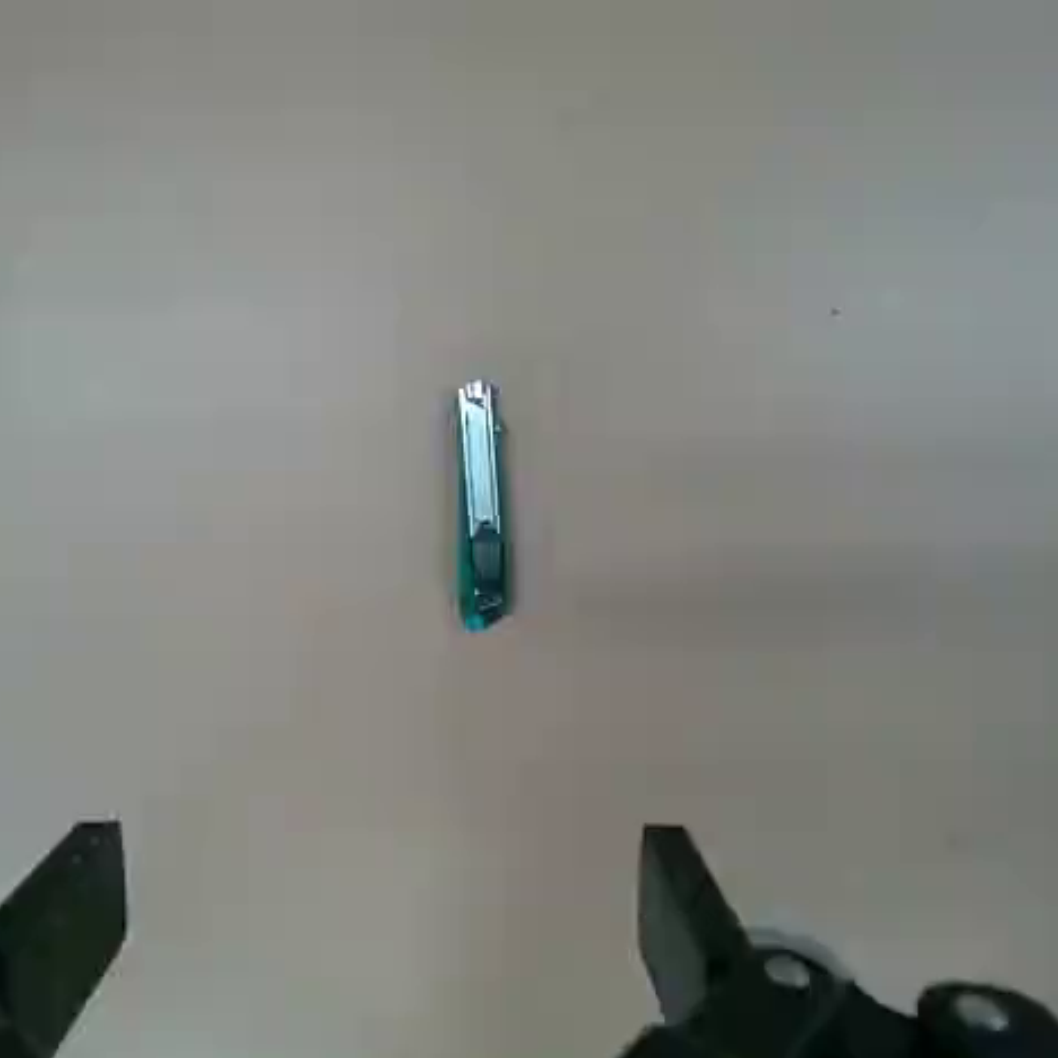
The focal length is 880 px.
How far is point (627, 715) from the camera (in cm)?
63.8
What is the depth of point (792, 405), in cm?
59.7
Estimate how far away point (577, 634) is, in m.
0.630
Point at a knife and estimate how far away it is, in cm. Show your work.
Location: (478, 500)
Opposite edges: (482, 380), (482, 629)
Apparent span = 629 - 380 = 249 px
Physical span: about 17.3 cm
Distance = focal length * physical span / apparent span = 880 * 17.3 / 249 = 61.1 cm
